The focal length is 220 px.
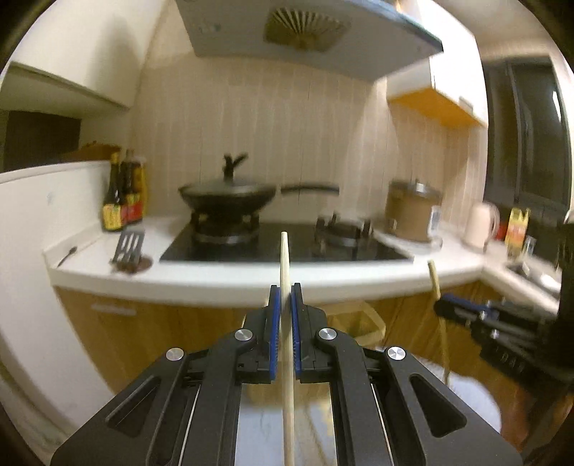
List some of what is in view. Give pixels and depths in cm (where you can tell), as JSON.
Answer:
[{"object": "dark wok", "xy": [229, 195], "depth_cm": 54.9}, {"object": "slotted spatula", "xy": [128, 247], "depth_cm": 39.1}, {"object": "pale chopstick", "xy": [286, 258]}, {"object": "white counter", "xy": [251, 277], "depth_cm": 44.8}]

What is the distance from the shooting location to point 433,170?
110.6 cm

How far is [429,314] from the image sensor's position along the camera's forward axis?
24.81 inches

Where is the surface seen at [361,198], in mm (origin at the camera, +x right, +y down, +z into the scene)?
(382, -199, 1070)

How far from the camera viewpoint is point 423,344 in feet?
2.283

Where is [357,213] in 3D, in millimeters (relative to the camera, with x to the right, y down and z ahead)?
(366, -123, 1091)

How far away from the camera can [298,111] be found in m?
0.879

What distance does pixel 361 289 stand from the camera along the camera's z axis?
48.6cm

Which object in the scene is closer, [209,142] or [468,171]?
[209,142]

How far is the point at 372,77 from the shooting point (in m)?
0.821

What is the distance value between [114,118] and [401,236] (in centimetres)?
140.8

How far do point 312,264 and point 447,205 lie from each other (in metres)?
1.156

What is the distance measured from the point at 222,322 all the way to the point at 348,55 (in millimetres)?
1070

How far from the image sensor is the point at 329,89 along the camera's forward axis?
0.864 m

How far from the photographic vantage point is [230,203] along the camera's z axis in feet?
1.887

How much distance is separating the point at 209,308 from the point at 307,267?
0.246 m

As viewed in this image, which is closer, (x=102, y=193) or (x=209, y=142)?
(x=102, y=193)

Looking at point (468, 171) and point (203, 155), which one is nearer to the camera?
point (203, 155)
